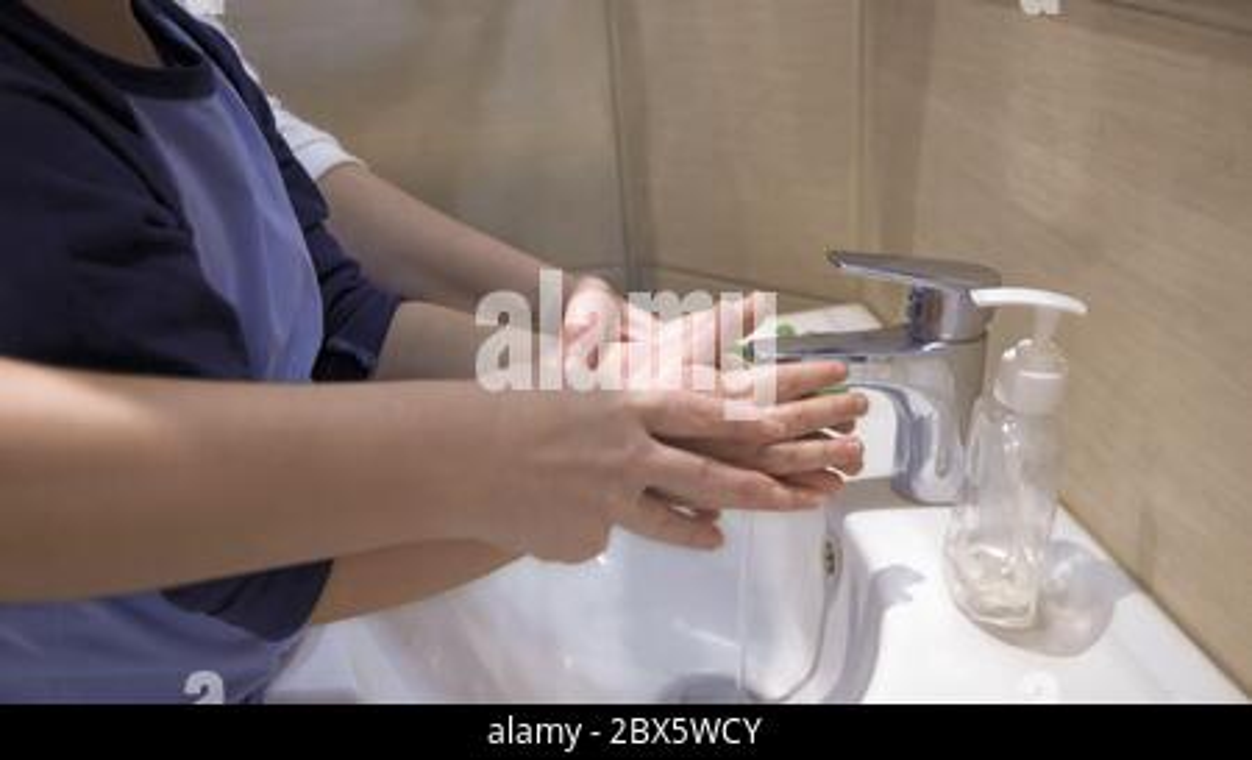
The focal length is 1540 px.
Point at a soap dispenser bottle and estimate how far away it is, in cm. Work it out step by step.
Pixel: (1011, 471)
Opposite edges: (989, 624), (1039, 290)
Apparent size = sqrt((1039 - 989)^2 + (624 - 290)^2) = 338 px
Physical size ≈ 16.5 cm
Depth = focal length * physical size / apparent size = 1540 * 16.5 / 338 = 75.2 cm
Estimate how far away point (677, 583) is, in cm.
95.4
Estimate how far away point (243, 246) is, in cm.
71.6
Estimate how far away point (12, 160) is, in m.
0.55
